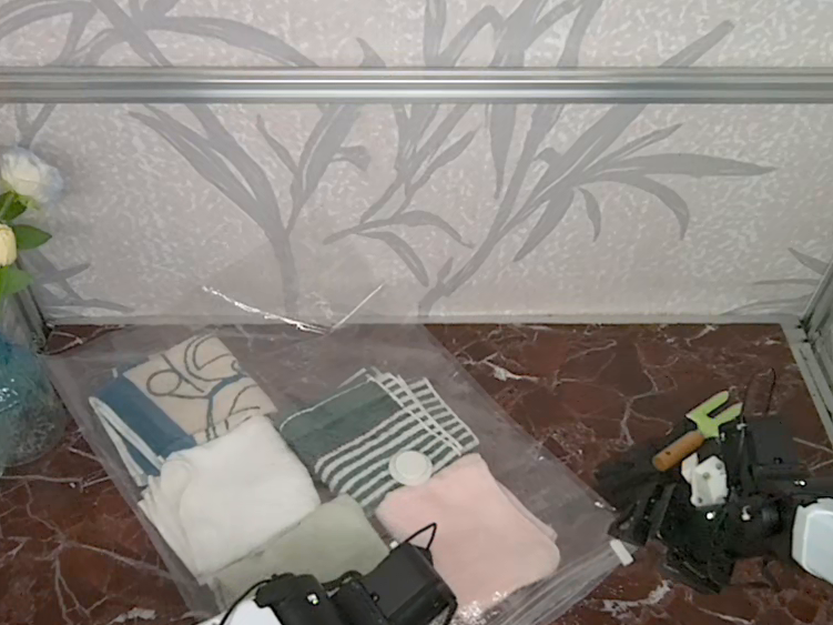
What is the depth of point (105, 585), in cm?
96.1
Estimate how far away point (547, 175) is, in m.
1.091
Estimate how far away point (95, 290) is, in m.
1.226
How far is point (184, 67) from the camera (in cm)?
96.2
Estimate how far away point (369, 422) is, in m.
1.068
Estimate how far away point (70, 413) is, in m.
1.090
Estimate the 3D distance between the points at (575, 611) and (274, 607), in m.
0.481
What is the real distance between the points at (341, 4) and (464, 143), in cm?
23.2
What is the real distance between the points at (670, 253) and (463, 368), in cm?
34.7
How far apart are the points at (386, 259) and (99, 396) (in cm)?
44.5
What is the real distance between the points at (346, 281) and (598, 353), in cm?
38.6
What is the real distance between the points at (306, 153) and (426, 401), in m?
0.364
